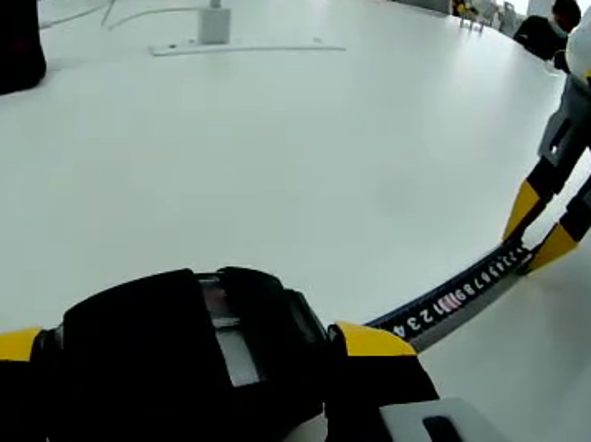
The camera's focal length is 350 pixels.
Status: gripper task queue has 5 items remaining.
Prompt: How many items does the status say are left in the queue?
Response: 5 items

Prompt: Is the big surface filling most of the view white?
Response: Yes, the large surface is white or very pale.

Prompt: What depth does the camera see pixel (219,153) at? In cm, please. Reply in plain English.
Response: Estimated at 26.2cm.

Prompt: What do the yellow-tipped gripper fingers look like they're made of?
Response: They look like they're made of plastic or rubber.

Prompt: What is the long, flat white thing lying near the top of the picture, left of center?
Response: It looks like a white power strip with something plugged into it.

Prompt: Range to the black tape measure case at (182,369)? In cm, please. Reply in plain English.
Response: Estimated at 6.8cm.

